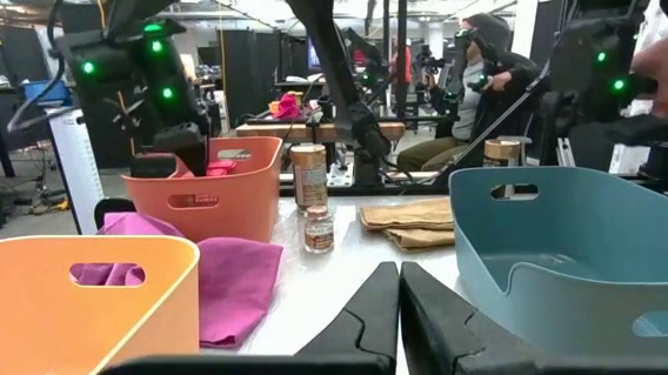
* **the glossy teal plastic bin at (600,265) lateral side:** Right
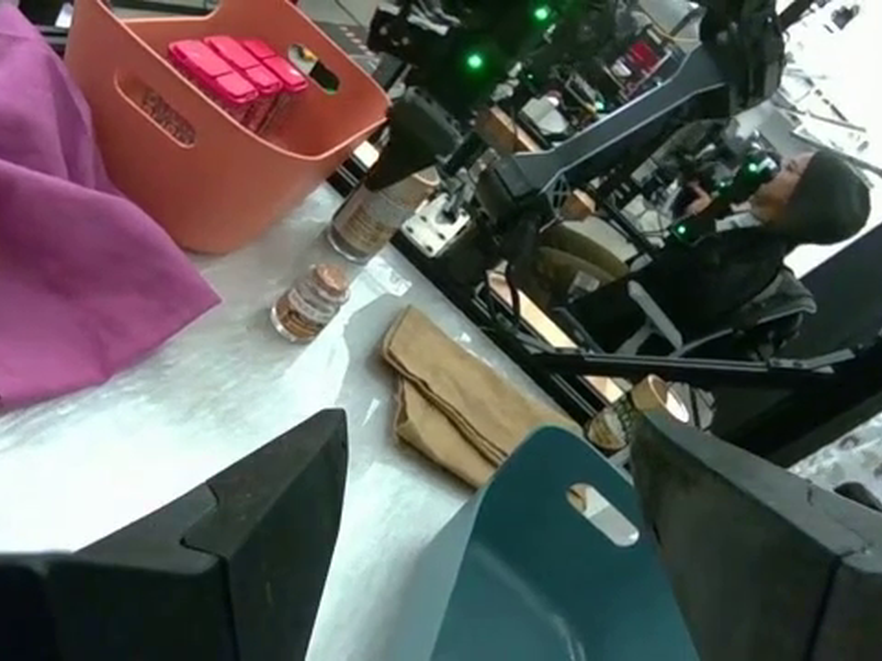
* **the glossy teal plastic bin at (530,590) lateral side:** Right
